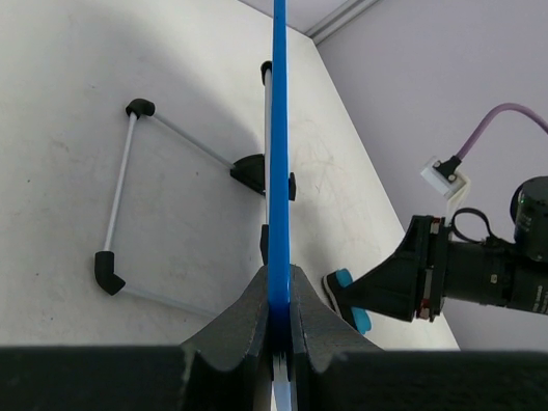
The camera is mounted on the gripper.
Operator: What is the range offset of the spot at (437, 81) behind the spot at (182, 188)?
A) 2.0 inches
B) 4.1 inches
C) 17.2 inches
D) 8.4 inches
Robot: C)
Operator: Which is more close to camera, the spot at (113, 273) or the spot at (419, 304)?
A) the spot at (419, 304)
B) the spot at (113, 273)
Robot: B)
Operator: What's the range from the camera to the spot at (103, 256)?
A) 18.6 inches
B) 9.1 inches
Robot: B)
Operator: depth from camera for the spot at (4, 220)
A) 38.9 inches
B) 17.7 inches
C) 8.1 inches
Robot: C)
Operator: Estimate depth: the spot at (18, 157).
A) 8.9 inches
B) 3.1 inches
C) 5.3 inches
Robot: A)
